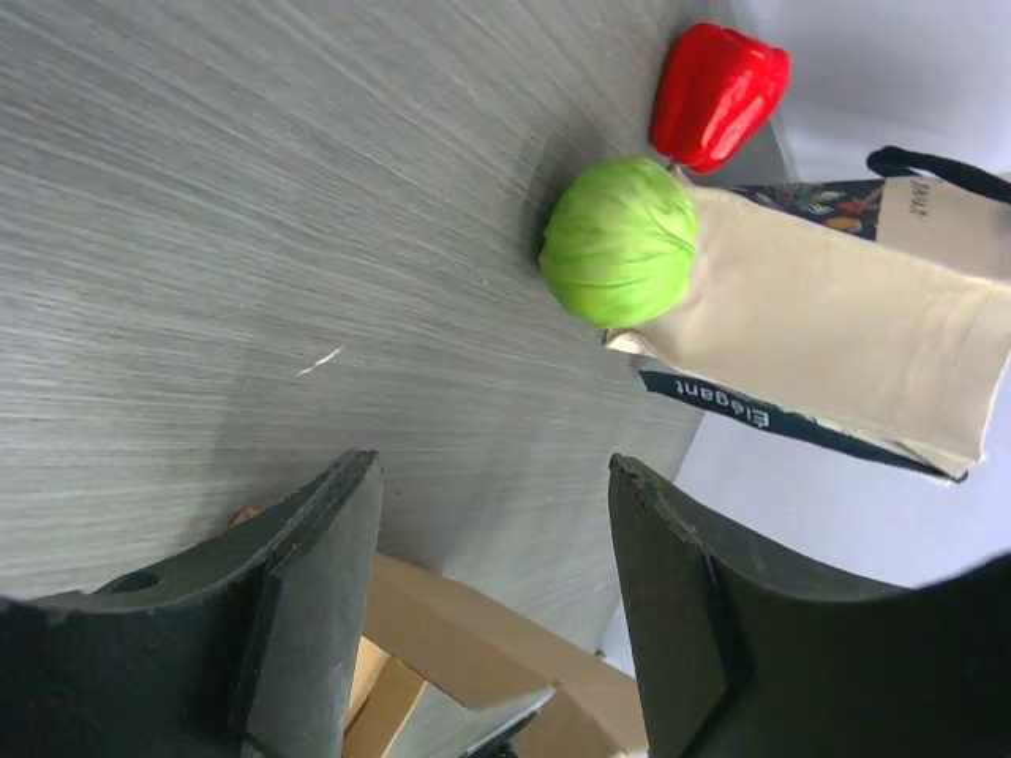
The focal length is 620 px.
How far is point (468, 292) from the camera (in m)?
0.34
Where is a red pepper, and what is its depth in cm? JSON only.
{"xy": [724, 78], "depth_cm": 38.5}
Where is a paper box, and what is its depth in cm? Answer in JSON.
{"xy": [479, 670], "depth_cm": 23.4}
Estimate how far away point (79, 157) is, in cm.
17.9
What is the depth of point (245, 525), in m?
0.09
